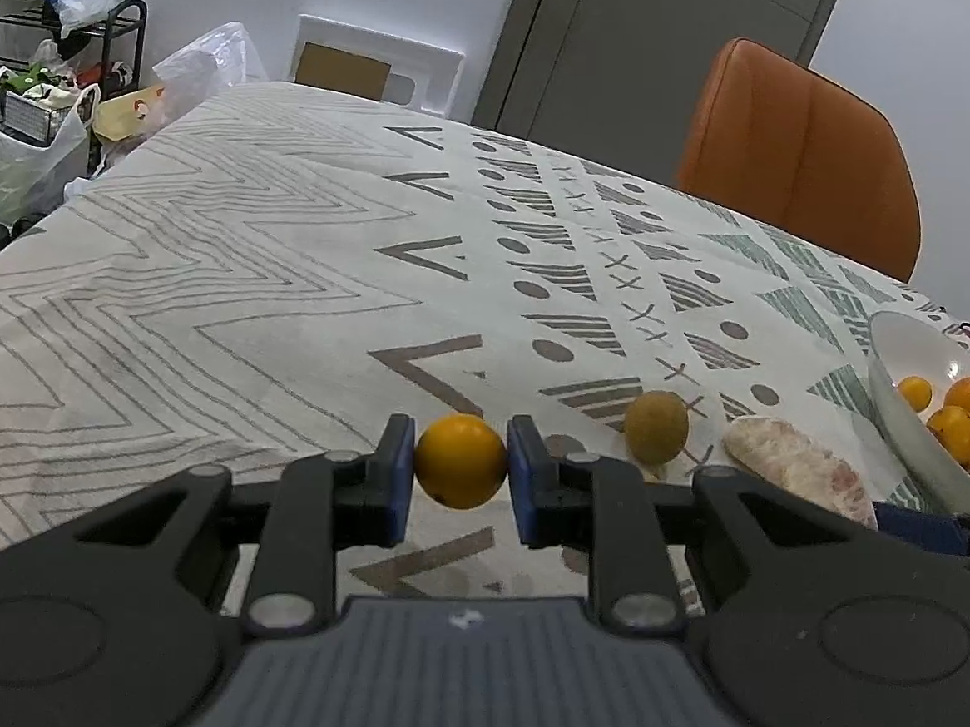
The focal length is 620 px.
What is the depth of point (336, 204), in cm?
31.8
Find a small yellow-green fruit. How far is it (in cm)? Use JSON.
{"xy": [658, 417], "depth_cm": 22.0}
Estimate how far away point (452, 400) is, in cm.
21.7
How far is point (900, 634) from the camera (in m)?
0.046
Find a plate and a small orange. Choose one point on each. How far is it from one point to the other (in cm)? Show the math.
Plate: at (908, 345), depth ≈ 34.7 cm
Small orange: at (459, 450), depth ≈ 12.9 cm
Difference across the image ≈ 30.8 cm
Depth difference = 34.7 − 12.9 = 21.8 cm
Total distance = √(difference across the image² + depth difference²) = √(30.8² + 21.8²) = 37.7 cm
